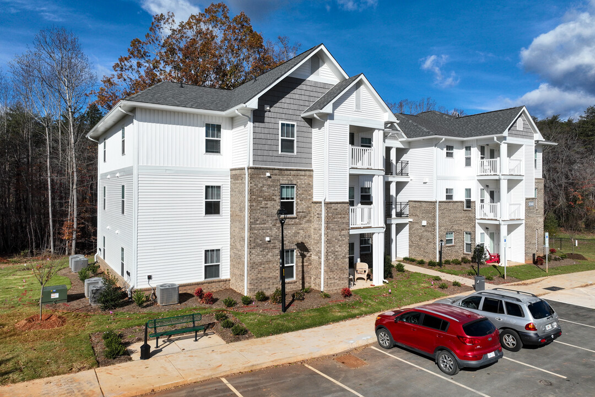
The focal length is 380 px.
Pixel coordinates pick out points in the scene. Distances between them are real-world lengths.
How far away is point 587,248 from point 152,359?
41.0m

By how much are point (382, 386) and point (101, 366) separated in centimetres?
759

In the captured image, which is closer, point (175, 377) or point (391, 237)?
point (175, 377)

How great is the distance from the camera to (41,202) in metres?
32.1

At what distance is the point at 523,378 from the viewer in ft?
33.9

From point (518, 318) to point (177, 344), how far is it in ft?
35.7

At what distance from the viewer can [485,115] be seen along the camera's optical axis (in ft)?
99.5

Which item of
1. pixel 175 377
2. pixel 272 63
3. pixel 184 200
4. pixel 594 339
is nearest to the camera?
pixel 175 377

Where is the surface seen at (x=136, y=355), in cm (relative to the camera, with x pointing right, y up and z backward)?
(-471, -461, -1119)

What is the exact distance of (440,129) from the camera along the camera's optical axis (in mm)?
28766

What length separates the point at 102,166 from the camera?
24.8m

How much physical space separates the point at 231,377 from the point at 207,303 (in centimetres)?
639

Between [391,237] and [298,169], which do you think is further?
[391,237]

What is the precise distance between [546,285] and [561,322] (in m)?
7.47

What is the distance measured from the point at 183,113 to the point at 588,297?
72.6 feet

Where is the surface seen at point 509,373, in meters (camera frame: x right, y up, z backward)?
(5.95, -4.88, -10.69)

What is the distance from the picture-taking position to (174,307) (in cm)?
1584

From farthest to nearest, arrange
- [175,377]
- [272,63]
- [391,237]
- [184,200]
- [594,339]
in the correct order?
[272,63], [391,237], [184,200], [594,339], [175,377]

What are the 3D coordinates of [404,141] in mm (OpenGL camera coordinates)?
(8030, 4273, -28594)

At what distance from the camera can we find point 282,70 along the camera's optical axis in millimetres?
18797

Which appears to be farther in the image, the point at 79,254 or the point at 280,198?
the point at 79,254

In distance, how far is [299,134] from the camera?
18.6 metres

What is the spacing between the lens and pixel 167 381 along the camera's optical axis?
31.7 ft
